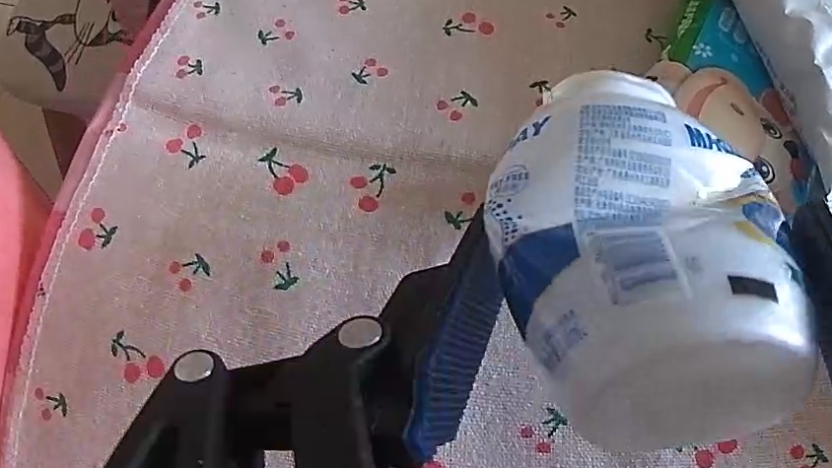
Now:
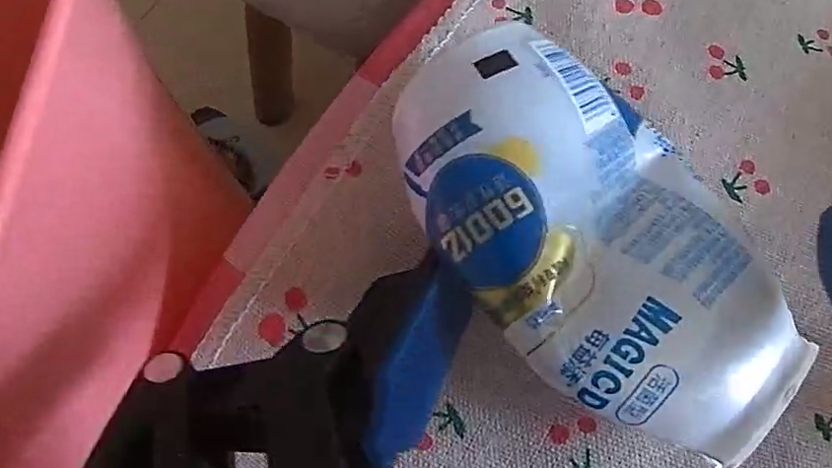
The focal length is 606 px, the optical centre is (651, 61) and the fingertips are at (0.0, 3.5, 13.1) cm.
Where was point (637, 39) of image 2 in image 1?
[288, 4]
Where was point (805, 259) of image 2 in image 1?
[419, 111]
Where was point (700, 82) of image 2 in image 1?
[332, 18]
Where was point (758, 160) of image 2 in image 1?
[378, 56]
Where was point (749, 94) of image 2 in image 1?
[368, 18]
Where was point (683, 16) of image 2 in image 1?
out of view
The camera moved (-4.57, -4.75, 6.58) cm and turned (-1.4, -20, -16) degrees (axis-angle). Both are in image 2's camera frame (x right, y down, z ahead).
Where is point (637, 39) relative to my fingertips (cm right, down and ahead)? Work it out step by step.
In image 1: (288, 4)
Lens distortion: too large to triangulate
Depth ≈ 16.4 cm
Right of the camera = (x - centre x) * depth / focal length = (637 - 651) * 16.4 / 606 = -0.4 cm
Down from the camera = (y - centre y) * depth / focal length = (39 - 61) * 16.4 / 606 = -0.6 cm
Offset = (right, down, depth) - fingertips = (-0.4, -0.6, 16.4) - (0.0, 3.5, 13.1) = (-0.4, -4.1, 3.3) cm
Between the fingers? no
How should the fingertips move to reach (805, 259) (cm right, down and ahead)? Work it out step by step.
In image 1: (419, 111)
Lens distortion: small
Corrected for the turn = (419, 111) rotated by (1.4, 20, 16) degrees = (636, 60)
Disparity in y = 60 - 259 = -199 px
Pixels from centre = 60 - 61 = -1 px
Depth = (focal length * move down - pixels from centre * move ahead) / disparity = (606 * (-4.75) - (-1) * 6.58) / (-199) = (-2878.5 - (-6.58)) / (-199) = -2871.92 / (-199) = 14.4 cm
Right of the camera ≈ 3.9 cm
Down from the camera ≈ 5.0 cm
Offset = (right, down, depth) - fingertips = (3.9, 5.0, 14.4) - (0.0, 3.5, 13.1) = (3.9, 1.5, 1.3) cm
Between the fingers? no
